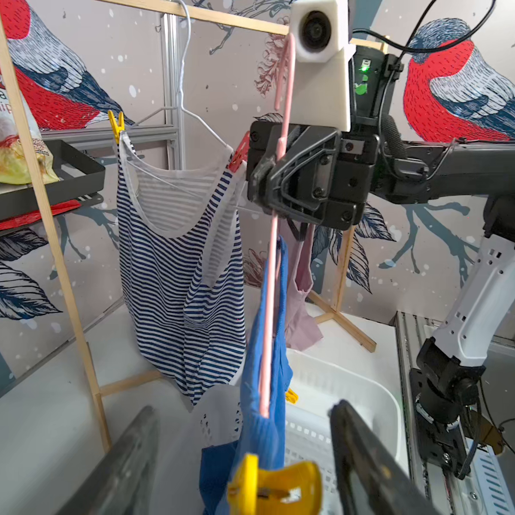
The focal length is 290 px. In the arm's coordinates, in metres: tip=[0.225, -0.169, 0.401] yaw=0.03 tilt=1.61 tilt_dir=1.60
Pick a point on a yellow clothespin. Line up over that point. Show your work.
Yellow clothespin: at (263, 492)
Going straight down, the gripper lands at: (239, 468)
Error right in the image ≈ 0.008 m
Error up in the image ≈ -0.012 m
Image right, in the arm's axes = (cos(yaw), sin(yaw)) = (cos(0.03), sin(0.03)) = (1.000, 0.030)
Image up, in the arm's axes = (-sin(yaw), cos(yaw)) = (-0.030, 1.000)
Move = error right · image right + error up · image up = 0.008 · (1.000, 0.030) + (-0.012) · (-0.030, 1.000) = (0.008, -0.012) m
Goal = tip + move = (0.225, -0.169) + (0.008, -0.012) = (0.233, -0.181) m
Length of the move = √(0.008² + (-0.012)²) = 0.014 m
Lined up already (within 0.02 m)? 0.014 < 0.02, so yes
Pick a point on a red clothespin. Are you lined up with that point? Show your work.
Red clothespin: at (238, 156)
Going straight down, the gripper lands at: (239, 468)
Error right in the image ≈ -0.003 m
Error up in the image ≈ 0.329 m
Image right, in the arm's axes = (cos(yaw), sin(yaw)) = (cos(0.03), sin(0.03)) = (1.000, 0.030)
Image up, in the arm's axes = (-sin(yaw), cos(yaw)) = (-0.030, 1.000)
Move = error right · image right + error up · image up = -0.003 · (1.000, 0.030) + 0.329 · (-0.030, 1.000) = (-0.013, 0.329) m
Goal = tip + move = (0.225, -0.169) + (-0.013, 0.329) = (0.212, 0.160) m
Length of the move = √((-0.013)² + 0.329²) = 0.329 m
Lined up (within 0.02 m)? 0.329 ≥ 0.02, so no
